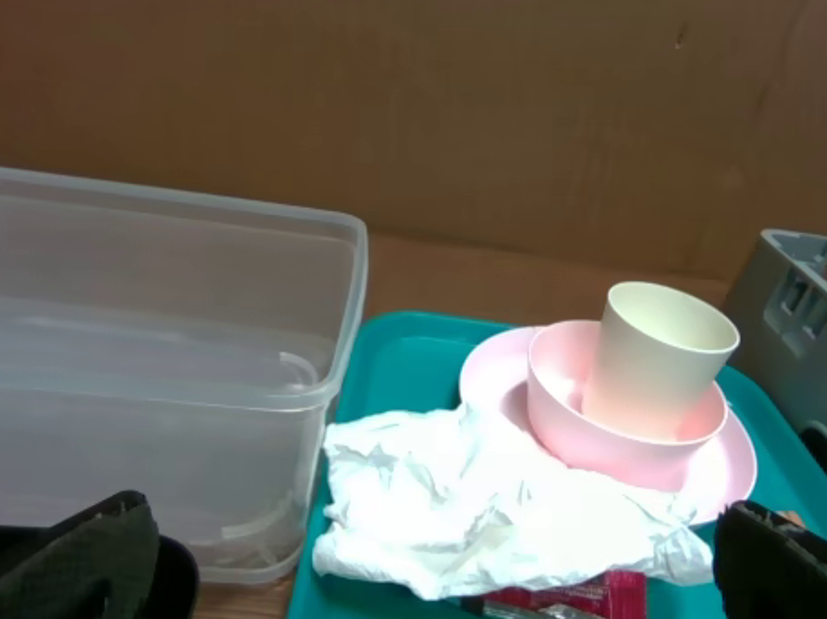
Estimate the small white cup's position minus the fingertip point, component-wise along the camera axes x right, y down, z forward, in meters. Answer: [0.130, -0.015, 0.215]
